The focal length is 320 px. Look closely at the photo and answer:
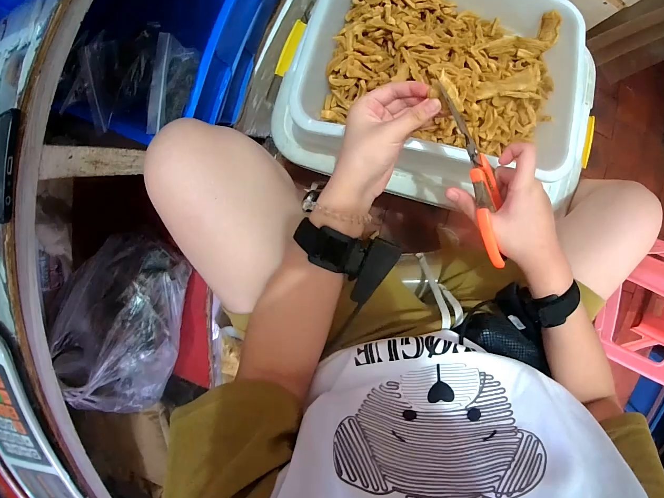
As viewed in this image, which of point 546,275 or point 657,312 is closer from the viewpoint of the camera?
point 546,275

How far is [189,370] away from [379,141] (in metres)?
0.652

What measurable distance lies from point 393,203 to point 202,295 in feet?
1.654

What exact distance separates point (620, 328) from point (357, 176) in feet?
3.762

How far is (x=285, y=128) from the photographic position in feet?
1.655

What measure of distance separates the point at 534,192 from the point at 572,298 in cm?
12.0

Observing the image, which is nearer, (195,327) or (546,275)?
(546,275)

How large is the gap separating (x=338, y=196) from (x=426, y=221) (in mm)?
556

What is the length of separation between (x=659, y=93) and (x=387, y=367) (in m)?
1.262

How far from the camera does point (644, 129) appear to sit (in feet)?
2.085

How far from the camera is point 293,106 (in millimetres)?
375

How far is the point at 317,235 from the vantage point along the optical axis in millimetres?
288

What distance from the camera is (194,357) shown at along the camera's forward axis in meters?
0.641

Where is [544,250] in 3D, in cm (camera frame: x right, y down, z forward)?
(20.3, 0.3, 26.3)

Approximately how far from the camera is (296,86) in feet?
1.206

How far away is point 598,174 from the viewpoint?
0.710 metres

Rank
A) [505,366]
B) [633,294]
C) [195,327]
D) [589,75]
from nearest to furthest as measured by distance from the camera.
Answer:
1. [505,366]
2. [589,75]
3. [195,327]
4. [633,294]

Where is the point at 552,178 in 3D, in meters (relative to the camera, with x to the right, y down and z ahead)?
(0.283, -0.094, 0.342)

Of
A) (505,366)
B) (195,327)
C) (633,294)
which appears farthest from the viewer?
(633,294)

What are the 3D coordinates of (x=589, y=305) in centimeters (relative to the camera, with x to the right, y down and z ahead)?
(33.2, 8.1, 32.2)

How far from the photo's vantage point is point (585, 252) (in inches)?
12.39

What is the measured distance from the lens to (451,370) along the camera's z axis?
0.270 m
